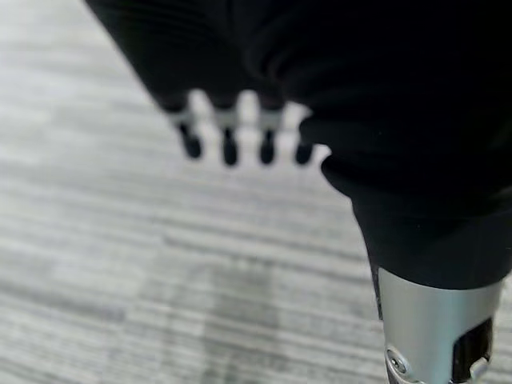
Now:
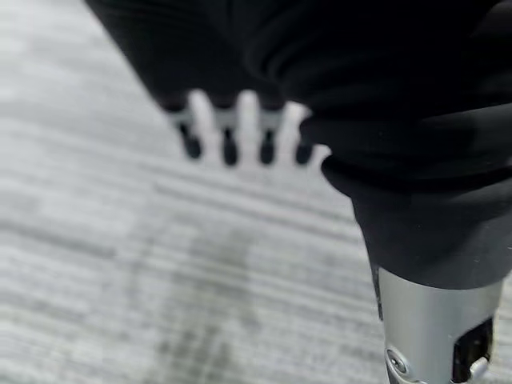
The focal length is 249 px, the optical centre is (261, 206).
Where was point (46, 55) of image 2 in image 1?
[65, 123]
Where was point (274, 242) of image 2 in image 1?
[291, 289]
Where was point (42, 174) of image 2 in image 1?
[57, 236]
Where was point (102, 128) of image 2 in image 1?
[115, 186]
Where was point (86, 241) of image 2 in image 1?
[96, 303]
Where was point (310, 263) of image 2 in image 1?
[334, 312]
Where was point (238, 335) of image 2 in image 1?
out of view
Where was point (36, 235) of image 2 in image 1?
[48, 300]
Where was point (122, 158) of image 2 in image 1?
[133, 213]
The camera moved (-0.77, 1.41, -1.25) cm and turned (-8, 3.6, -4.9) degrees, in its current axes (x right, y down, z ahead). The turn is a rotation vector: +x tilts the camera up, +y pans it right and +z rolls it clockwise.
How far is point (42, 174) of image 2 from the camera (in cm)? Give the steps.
Match in image 1: (57, 236)
Lens distortion: small
Corrected for the turn = (57, 236) rotated by (8, -3.6, 4.9) degrees = (29, 183)
Disparity in x = 29 - 42 = -13 px
Pixels from centre = 29 - 261 = -232 px
Depth = (focal length * move right - pixels from centre * move ahead) / disparity = (249 * (-0.77) - (-232) * (-1.25)) / (-13) = (-191.73 - 290) / (-13) = -481.73 / (-13) = 37.1 cm
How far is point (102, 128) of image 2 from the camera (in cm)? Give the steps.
Match in image 1: (115, 186)
Lens distortion: small
Corrected for the turn = (115, 186) rotated by (8, -3.6, 4.9) degrees = (93, 135)
Disparity in x = 93 - 102 = -9 px, too small to triangulate
Depth ≈ 43.1 cm
